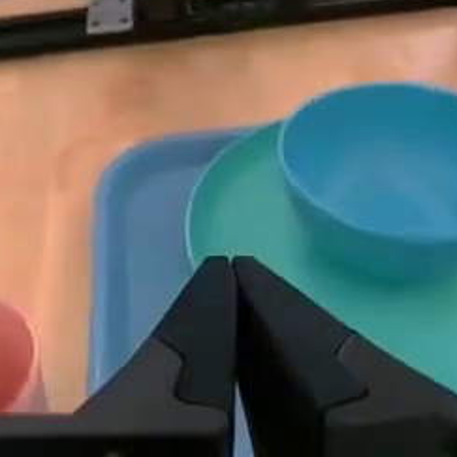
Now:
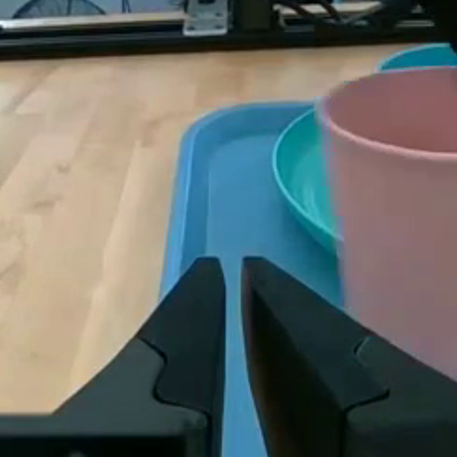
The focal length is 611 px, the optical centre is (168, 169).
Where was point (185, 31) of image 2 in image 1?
[89, 27]
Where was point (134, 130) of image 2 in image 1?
[47, 168]
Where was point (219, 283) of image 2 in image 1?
on the gripper
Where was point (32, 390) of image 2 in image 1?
out of view
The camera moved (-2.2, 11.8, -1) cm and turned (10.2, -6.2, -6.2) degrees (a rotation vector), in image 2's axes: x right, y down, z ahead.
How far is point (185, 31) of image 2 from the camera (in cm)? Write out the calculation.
In image 1: (89, 27)
Lens distortion: small
Corrected for the turn = (89, 27) rotated by (-10.2, 6.2, 6.2) degrees = (166, 135)
Shift in y = 135 - 31 = 104 px
Pixels from centre = 135 - 169 = -34 px
Depth = (focal length * move down - pixels from centre * move ahead) / shift = (611 * 11.8 - (-34) * (-1)) / 104 = (7209.8 - 34) / 104 = 7175.8 / 104 = 69.0 cm
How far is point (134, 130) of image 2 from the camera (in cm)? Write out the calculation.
In image 1: (47, 168)
Lens distortion: small
Corrected for the turn = (47, 168) rotated by (-10.2, 6.2, 6.2) degrees = (108, 267)
Shift in y = 267 - 130 = 137 px
Pixels from centre = 267 - 169 = 98 px
Depth = (focal length * move down - pixels from centre * move ahead) / shift = (611 * 11.8 - 98 * (-1)) / 137 = (7209.8 - (-98)) / 137 = 7307.8 / 137 = 53.3 cm
